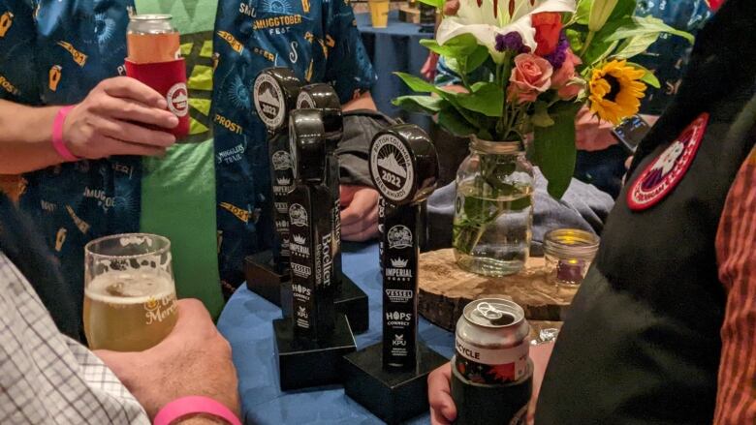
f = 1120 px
Q1. Tell me the width of the mason jar with water near (493, 208) in the real world. Reply in plain English.
A1. Roughly 0.09 meters.

Q2. Tell me the width of the glass of beer near (128, 291) in the real world. Reply in plain English.
A2. Roughly 0.09 meters.

Q3. Tell me the width of the can with label near (159, 63) in the real world. Reply in plain English.
A3. Roughly 0.06 meters.

Q4. Please report the distance between the lens and the can with label near (159, 63). Reply in plain English.
A4. Its depth is about 1.20 meters.

Q5. What would the mason jar with water near (493, 208) measure tip to tip? Reply in plain English.
A5. It's about 0.15 meters long.

Q6. How long is the can with label near (159, 63), measured along its longest visible side? Reply in plain English.
A6. I'd put the can with label near (159, 63) at 0.14 meters.

Q7. What depth would a depth sensor at the camera report for the mason jar with water near (493, 208)? Reply in plain English.
A7. 1.26 meters, roughly.

